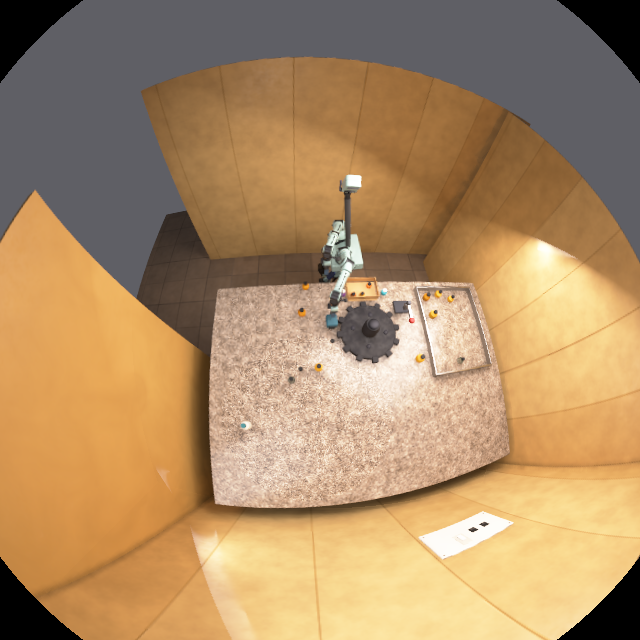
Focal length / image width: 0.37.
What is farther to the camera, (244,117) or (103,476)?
(244,117)

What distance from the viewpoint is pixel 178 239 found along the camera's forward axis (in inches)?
128.63

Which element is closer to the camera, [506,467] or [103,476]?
[103,476]

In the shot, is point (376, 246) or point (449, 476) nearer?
point (449, 476)

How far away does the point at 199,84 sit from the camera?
1026mm

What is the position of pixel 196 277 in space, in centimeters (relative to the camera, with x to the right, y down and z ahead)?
(-171.2, -58.9, 299.2)

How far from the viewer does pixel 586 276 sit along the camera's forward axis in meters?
0.849

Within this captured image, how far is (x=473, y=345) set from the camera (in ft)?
6.084

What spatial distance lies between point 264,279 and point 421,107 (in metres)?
2.642

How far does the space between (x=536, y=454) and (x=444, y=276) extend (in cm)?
230.9

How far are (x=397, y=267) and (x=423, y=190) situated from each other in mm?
1204

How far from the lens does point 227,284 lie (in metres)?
2.967

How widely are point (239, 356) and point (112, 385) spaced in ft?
3.204

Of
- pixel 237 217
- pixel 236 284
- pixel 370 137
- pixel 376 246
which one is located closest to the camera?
pixel 370 137

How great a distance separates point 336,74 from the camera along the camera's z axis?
3.685 feet

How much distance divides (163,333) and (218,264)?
1.914 m

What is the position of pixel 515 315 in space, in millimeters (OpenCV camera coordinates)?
(1707, -39, 1610)

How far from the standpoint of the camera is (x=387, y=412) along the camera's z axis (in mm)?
1613

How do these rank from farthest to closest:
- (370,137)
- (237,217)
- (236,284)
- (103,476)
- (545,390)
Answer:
(236,284), (237,217), (370,137), (545,390), (103,476)

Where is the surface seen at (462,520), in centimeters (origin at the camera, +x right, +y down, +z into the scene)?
(84.5, 118.9, 88.6)

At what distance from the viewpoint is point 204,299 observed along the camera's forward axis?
112.80 inches

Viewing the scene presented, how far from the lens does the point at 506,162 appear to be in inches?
52.98

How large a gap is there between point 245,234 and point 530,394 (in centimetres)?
345.3
